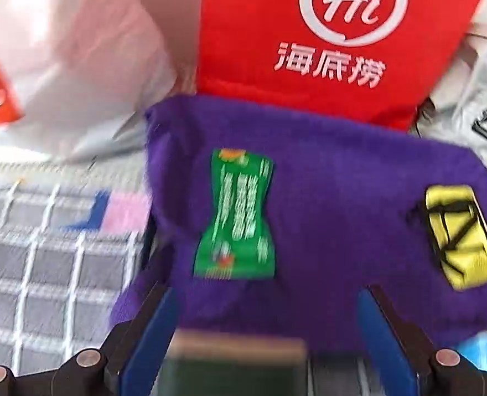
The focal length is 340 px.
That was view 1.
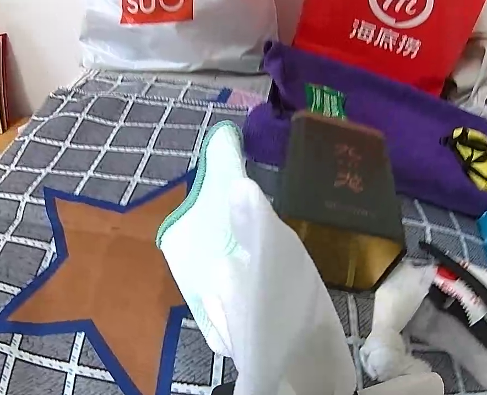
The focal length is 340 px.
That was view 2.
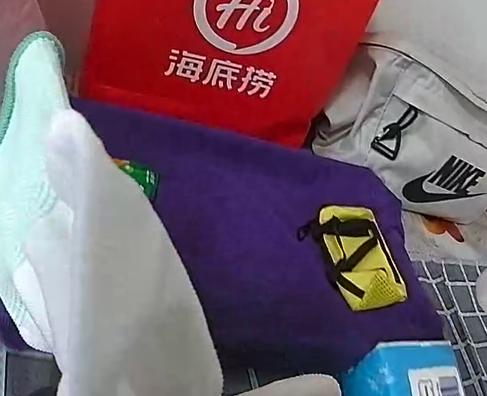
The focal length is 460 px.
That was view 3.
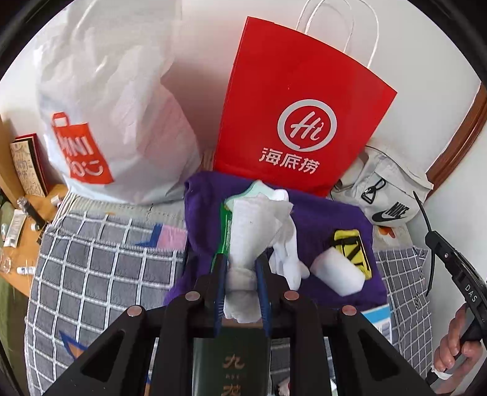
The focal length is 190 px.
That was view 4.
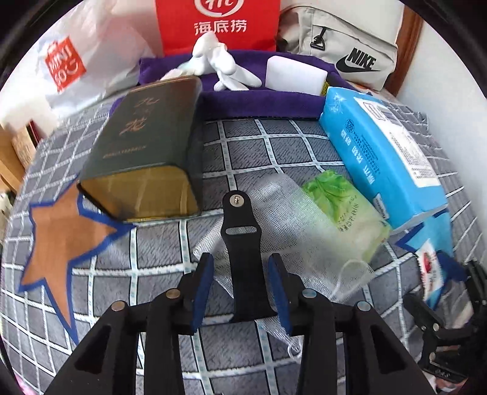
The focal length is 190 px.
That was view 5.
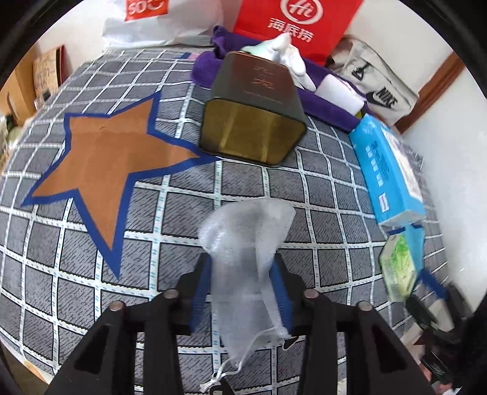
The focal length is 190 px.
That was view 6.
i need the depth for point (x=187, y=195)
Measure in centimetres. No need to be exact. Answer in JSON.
{"result_cm": 14}
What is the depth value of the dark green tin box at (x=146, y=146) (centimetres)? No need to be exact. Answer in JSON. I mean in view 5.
{"result_cm": 9}
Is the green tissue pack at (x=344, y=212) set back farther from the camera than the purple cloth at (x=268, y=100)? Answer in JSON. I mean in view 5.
{"result": false}
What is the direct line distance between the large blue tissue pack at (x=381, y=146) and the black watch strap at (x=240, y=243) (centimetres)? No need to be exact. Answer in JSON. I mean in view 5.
{"result_cm": 14}
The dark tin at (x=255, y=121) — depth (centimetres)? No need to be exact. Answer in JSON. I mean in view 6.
{"result_cm": 13}
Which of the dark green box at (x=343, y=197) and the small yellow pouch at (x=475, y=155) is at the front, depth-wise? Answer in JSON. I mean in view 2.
{"result": "dark green box"}
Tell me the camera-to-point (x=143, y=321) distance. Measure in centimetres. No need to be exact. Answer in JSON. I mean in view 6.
{"result_cm": 6}
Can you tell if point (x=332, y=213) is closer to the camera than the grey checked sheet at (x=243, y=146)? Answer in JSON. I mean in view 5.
{"result": true}
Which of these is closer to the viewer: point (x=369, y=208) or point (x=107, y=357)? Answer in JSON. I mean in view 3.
{"result": "point (x=107, y=357)"}
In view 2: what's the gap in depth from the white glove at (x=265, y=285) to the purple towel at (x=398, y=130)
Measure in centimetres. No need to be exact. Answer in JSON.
{"result_cm": 30}
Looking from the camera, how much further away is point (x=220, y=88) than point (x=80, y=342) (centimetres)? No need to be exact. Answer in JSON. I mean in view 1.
{"result_cm": 10}
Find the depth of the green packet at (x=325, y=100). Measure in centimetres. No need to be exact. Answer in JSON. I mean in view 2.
{"result_cm": 38}
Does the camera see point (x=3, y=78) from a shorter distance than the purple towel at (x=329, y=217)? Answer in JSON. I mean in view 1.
{"result": true}
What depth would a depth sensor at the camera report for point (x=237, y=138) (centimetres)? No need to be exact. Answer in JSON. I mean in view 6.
{"result_cm": 14}
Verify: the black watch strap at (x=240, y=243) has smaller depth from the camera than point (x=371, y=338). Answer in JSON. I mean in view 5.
{"result": false}
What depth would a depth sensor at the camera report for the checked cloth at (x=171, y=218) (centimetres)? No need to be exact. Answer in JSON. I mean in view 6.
{"result_cm": 13}
